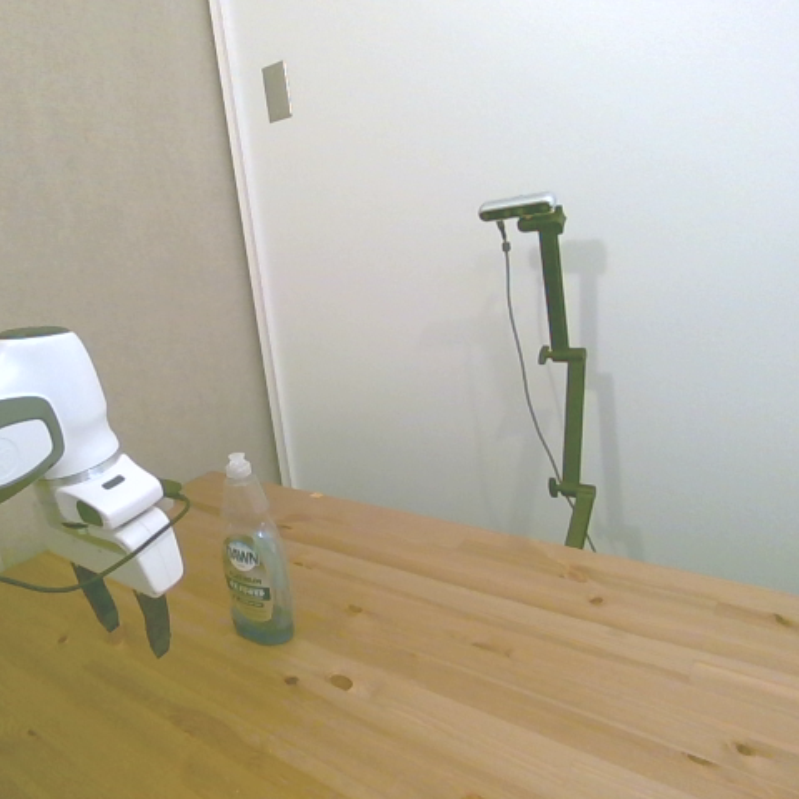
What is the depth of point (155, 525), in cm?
60.0
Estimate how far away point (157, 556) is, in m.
0.597
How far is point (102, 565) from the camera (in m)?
0.649
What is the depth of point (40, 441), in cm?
54.5
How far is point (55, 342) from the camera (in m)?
0.573
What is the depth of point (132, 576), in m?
0.617
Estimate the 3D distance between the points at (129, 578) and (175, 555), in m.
0.053
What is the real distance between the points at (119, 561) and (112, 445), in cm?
11.1
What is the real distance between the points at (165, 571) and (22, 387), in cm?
20.7
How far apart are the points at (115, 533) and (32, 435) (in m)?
0.115
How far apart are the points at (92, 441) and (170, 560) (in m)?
0.130
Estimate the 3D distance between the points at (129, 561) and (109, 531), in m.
0.039
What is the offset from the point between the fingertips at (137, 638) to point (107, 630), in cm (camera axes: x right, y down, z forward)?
-3.7, -0.3, 1.7
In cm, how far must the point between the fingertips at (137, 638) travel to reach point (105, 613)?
4.6
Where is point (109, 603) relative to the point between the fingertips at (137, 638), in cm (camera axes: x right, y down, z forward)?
-3.5, -3.3, 1.6
